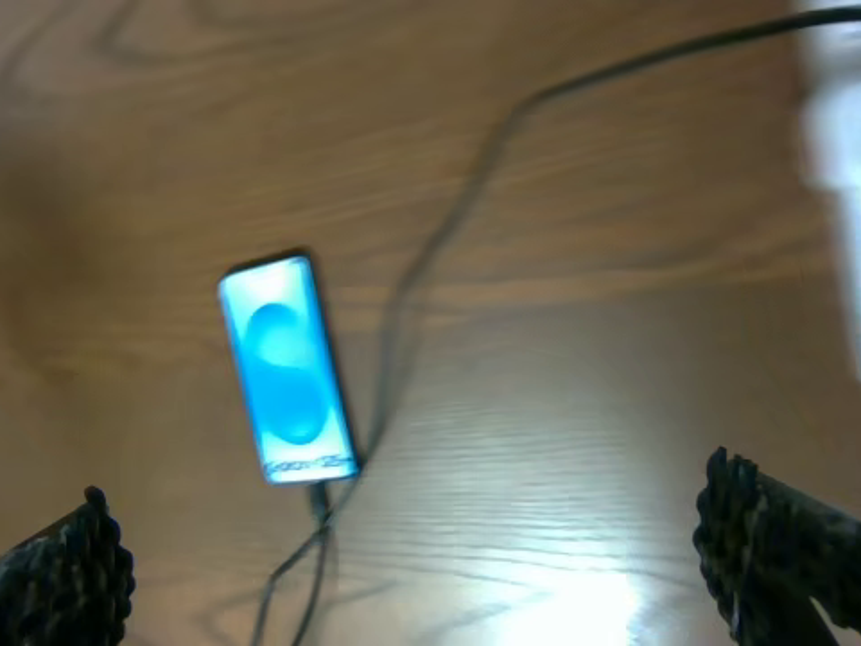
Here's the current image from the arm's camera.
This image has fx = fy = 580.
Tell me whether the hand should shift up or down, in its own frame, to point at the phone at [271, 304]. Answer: down
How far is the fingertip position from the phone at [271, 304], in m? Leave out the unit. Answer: 0.327
